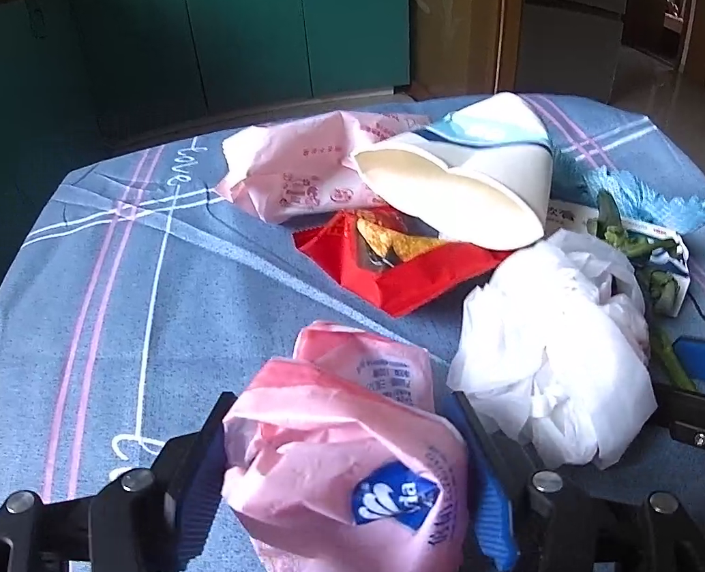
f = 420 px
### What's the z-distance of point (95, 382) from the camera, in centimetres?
It's roughly 16.3 cm from the lens.

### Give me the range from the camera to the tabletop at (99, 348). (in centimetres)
The depth is 17.6 cm.

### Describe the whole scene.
A table with a blue patterned cloth is littered with crumpled packaging, a tipped container and some green plant scraps. Black and blue gripper jaws reach in from the bottom of the view. Dark green cabinets stand in the background.

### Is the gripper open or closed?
Partly open, around a pink wrapper.

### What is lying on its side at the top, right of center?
A white and blue paper cup.

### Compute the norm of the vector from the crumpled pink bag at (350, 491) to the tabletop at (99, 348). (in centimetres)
Approximately 15.6 cm.

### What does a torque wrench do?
It tightens a bolt or nut to a set amount of turning force.

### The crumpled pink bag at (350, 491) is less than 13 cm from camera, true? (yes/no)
Yes.

